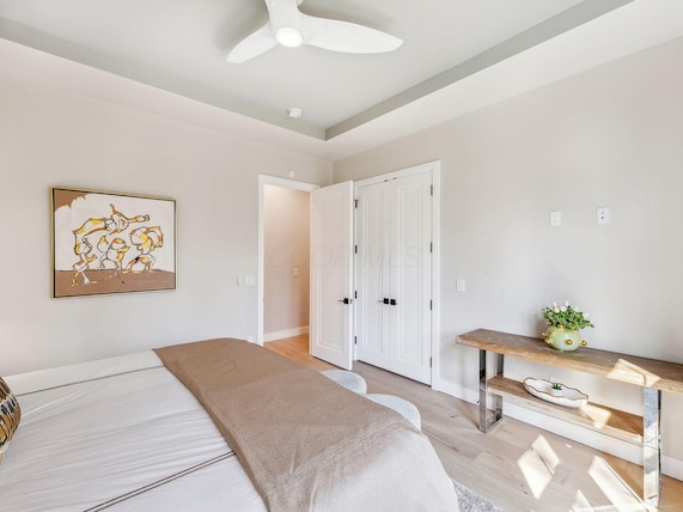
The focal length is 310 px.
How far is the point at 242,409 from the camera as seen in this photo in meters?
1.30

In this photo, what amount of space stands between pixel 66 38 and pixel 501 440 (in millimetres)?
4056

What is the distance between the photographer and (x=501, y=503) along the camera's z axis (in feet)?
5.41

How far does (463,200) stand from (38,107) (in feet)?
11.5

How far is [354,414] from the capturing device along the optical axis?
126 cm

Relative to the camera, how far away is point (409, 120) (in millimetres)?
2931

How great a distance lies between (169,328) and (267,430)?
2.22 m

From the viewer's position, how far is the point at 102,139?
259cm

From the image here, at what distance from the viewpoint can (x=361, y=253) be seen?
12.3 ft

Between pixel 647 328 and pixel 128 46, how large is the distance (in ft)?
12.7

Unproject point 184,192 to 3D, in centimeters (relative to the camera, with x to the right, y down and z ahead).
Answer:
(-153, -63, 302)

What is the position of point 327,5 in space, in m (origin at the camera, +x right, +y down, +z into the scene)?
(-0.08, -1.47, 1.80)

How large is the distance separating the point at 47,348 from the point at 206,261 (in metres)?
1.34

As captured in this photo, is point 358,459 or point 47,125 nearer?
point 358,459

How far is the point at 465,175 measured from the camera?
2.81m

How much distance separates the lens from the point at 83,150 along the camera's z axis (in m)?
2.51

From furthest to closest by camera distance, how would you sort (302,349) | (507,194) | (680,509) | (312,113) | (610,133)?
(302,349) → (312,113) → (507,194) → (610,133) → (680,509)

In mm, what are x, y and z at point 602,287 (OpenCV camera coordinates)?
(1779, 216, 2075)

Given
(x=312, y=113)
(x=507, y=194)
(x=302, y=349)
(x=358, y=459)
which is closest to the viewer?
(x=358, y=459)

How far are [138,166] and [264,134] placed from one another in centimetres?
123

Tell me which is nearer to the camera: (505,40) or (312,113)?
(505,40)

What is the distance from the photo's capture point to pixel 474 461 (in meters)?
1.99

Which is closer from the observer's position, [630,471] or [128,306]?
[630,471]
